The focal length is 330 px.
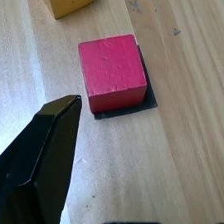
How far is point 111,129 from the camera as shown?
24.5 centimetres

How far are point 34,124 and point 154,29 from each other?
0.642ft

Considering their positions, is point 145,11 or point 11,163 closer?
point 11,163

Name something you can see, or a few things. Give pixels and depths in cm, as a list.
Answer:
- red block (112, 71): 21.8 cm

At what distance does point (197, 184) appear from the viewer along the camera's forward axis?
23.4cm

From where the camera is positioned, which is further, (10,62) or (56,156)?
(10,62)

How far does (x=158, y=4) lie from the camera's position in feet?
0.918

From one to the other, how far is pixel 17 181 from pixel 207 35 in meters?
0.231

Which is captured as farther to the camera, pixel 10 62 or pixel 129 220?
pixel 10 62

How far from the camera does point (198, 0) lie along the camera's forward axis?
0.282 meters

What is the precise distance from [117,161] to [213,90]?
9.5 cm

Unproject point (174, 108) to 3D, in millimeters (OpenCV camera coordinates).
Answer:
(49, -3, 251)

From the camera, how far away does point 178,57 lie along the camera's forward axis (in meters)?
0.265

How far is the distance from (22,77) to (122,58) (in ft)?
0.273

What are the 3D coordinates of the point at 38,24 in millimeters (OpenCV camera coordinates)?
(-59, -71, 271)

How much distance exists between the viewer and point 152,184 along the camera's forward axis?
0.766ft

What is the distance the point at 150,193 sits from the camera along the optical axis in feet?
0.760

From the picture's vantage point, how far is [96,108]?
241mm
